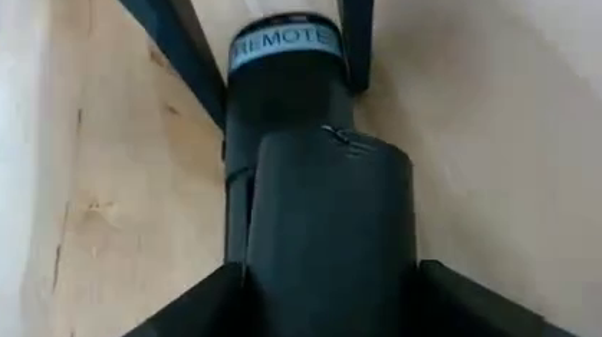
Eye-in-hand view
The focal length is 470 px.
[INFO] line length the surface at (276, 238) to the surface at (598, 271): 86 mm.
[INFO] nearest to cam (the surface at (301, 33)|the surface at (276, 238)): The surface at (276, 238).
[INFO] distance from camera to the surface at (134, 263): 148 mm.
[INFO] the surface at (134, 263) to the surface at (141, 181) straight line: 32 mm.
